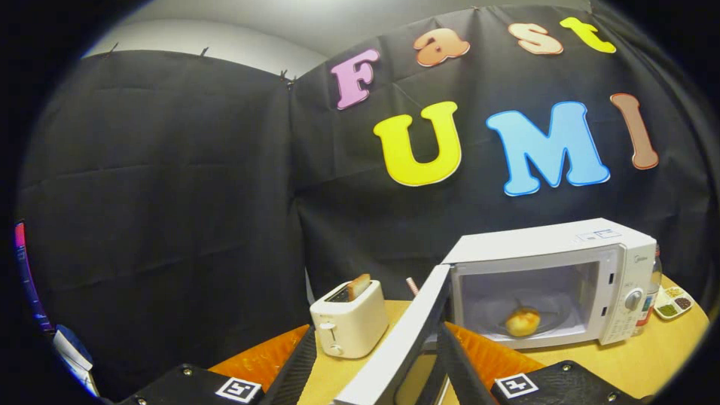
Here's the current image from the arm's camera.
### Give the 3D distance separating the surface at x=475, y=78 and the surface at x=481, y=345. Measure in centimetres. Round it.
89

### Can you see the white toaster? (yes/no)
Yes.

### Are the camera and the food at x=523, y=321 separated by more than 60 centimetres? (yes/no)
No.

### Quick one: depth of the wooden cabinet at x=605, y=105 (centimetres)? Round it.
No wooden cabinet in view.

